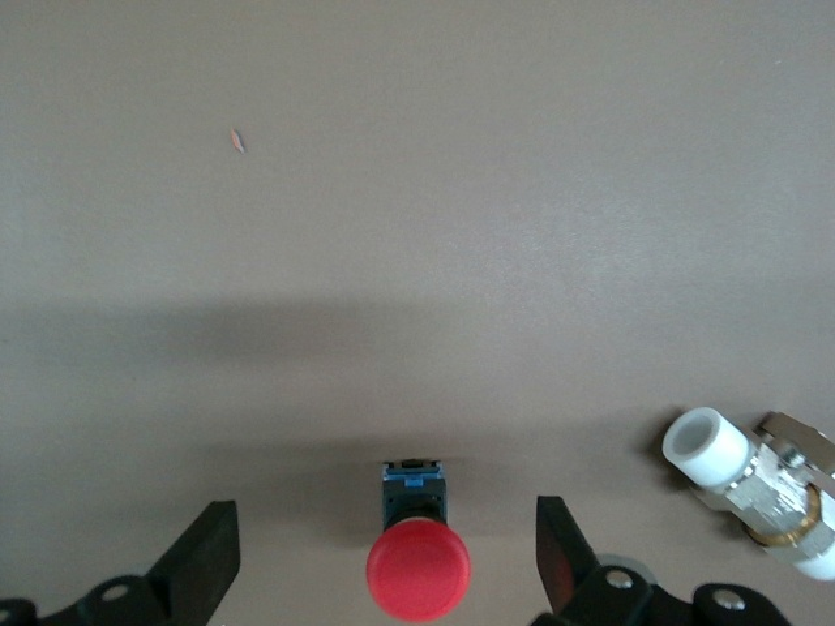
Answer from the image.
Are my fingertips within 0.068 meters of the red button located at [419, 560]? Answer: Yes
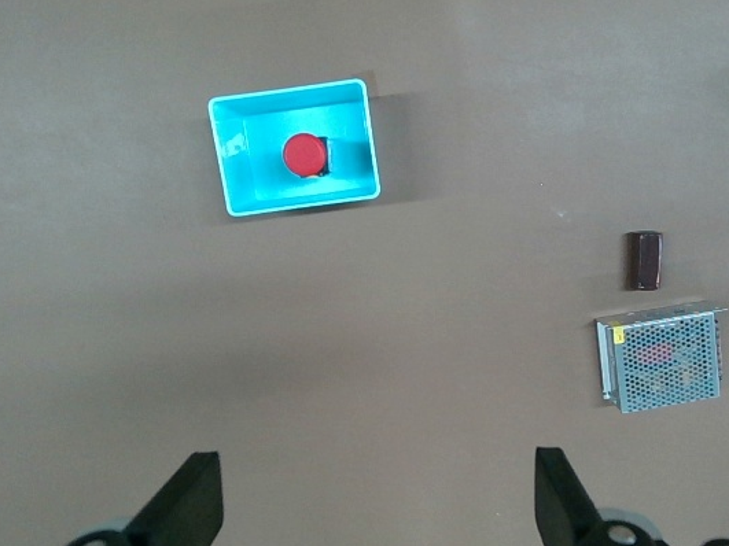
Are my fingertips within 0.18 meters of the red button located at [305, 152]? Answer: No
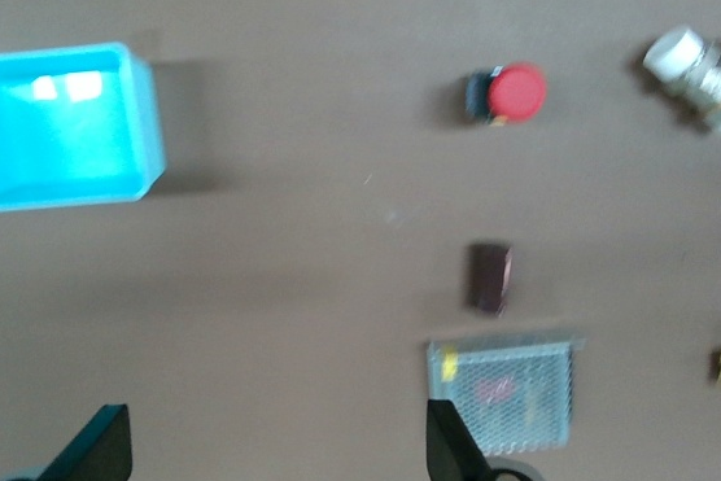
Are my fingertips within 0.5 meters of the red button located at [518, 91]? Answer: Yes
